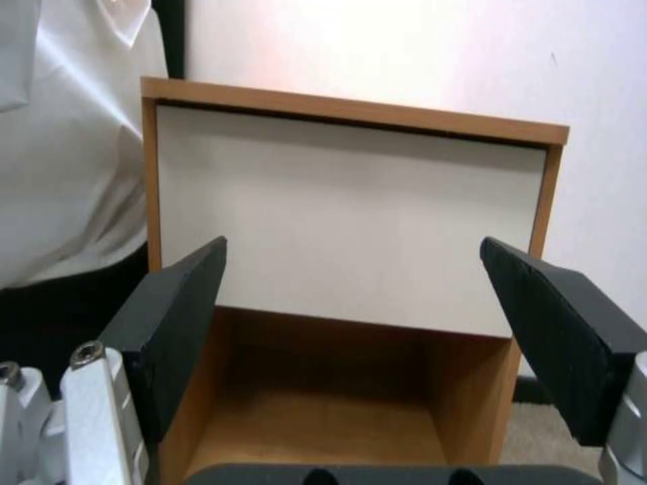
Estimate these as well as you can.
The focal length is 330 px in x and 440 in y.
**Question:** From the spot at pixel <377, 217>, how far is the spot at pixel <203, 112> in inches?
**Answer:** roughly 6.5in

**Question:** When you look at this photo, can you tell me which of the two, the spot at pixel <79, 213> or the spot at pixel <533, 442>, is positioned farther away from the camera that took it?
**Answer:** the spot at pixel <533, 442>

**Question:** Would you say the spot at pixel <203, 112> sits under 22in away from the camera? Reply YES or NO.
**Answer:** YES

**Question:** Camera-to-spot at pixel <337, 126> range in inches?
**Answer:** roughly 10.9in

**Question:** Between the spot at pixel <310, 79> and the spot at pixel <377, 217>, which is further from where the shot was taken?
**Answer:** the spot at pixel <310, 79>

